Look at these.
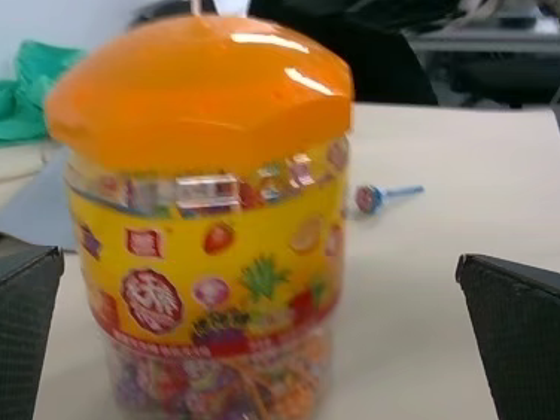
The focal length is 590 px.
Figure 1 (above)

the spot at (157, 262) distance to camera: 24.0 cm
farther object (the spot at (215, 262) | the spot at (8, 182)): the spot at (8, 182)
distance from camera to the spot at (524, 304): 8.5 cm
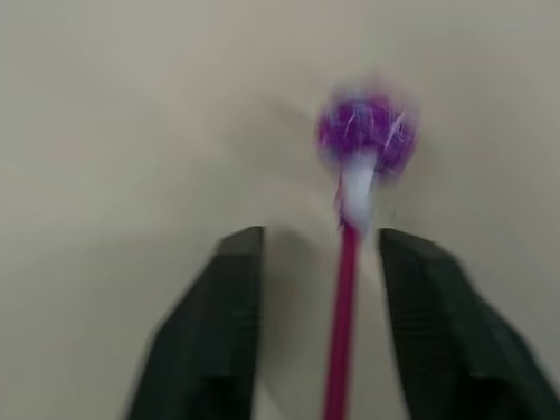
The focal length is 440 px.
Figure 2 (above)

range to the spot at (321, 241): 11.6 cm
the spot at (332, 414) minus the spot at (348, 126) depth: -3.6 cm
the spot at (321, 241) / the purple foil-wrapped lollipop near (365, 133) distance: 3.0 cm
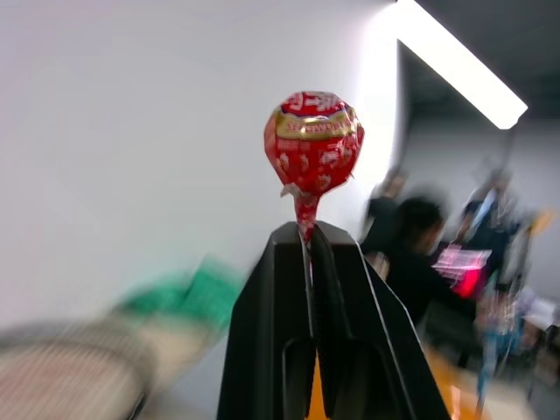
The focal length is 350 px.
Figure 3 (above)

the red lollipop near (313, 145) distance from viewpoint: 8.5 cm
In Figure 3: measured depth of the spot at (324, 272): 7.4 cm
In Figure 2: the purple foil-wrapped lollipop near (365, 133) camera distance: 11.2 cm
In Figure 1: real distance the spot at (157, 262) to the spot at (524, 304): 17.7 cm
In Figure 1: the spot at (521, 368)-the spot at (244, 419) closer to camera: the spot at (521, 368)
